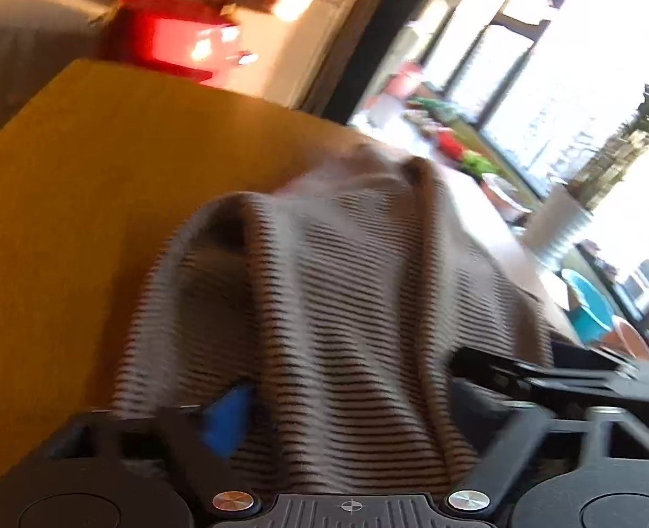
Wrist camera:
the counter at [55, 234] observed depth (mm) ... 178
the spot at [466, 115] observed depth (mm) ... 3047
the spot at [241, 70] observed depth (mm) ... 811
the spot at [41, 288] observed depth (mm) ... 153
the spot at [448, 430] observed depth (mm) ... 164
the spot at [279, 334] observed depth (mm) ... 157
